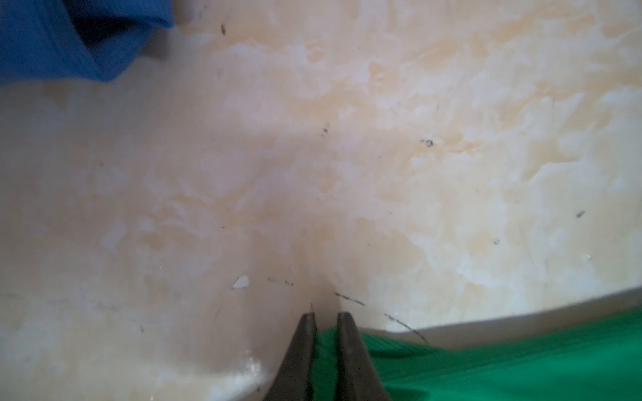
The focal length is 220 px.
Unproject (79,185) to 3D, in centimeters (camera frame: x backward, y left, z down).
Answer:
(-9.6, 10.5, -0.5)

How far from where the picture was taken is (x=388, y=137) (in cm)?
10.0

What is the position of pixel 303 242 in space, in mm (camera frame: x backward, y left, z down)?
(-99, 9, 18)

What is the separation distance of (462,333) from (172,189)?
0.466 feet

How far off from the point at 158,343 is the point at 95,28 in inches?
4.60

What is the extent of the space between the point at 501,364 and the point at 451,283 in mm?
35

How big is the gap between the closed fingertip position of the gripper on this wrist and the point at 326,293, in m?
0.013

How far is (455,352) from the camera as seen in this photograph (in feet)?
0.329

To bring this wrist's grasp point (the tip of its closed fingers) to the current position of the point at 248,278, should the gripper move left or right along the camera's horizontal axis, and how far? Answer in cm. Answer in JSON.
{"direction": "left", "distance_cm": 3.2}

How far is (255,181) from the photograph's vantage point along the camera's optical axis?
9.8 cm

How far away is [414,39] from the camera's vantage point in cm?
10.0

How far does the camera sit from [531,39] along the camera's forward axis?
10.1cm

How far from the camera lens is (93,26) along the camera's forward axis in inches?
3.14

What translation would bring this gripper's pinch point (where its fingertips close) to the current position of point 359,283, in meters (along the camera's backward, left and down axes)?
(-0.006, -0.016, -0.016)

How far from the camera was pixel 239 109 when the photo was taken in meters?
0.098

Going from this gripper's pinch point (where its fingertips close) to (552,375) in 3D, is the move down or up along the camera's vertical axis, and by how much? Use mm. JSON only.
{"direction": "down", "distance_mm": 20}

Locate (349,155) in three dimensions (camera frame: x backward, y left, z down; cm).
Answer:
(-9.9, -1.1, -1.8)

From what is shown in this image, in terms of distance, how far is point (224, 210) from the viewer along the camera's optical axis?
0.098 meters

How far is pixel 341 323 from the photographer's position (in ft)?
0.280

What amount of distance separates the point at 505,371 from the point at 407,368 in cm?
4.1

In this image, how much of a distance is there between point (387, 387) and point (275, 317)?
0.054m

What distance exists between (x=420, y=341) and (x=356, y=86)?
110mm
